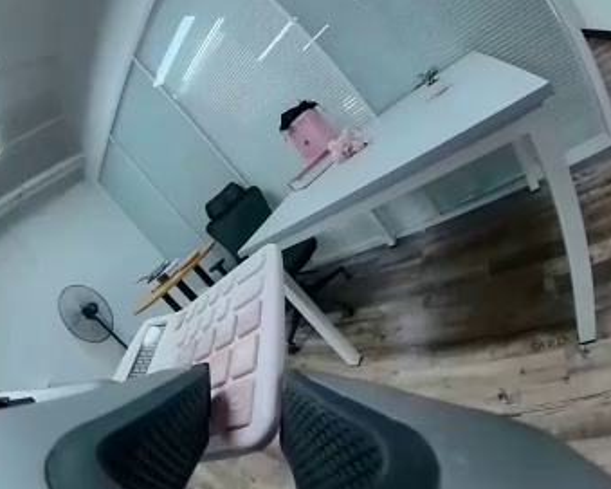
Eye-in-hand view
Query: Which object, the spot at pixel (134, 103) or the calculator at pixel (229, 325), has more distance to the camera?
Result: The spot at pixel (134, 103).
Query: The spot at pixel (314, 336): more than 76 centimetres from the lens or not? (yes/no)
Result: Yes.
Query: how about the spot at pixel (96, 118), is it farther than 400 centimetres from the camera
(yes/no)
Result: No.
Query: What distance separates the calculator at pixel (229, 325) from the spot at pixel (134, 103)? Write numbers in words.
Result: Two hundred seventy-eight centimetres.
